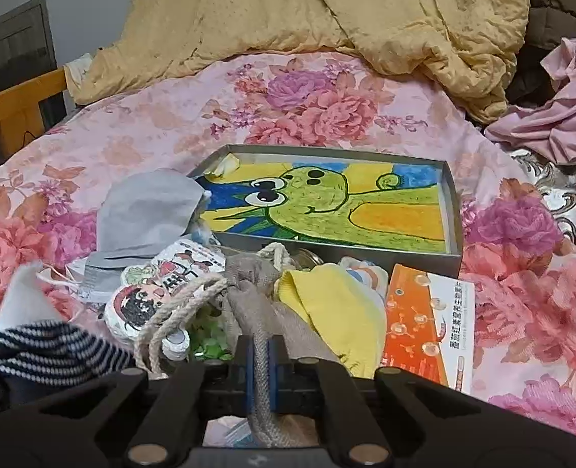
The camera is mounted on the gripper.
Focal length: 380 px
- What is the depth value of the grey mask at (148, 212)? Roughly is fine.
- 338 millimeters.
- Camera-to-orange box at (427, 323) range? Roughly is fine.
- 269 millimeters.
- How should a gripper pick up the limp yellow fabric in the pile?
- Pinch a raised fold and lift gently
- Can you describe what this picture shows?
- A robot gripper reaches toward a pile of cloths, rope and other small items in front of a tray with a colorful cartoon lining, all on a pink floral cover.
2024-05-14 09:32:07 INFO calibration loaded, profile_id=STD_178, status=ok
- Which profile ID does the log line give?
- STD_178
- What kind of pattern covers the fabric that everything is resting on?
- Large flowers
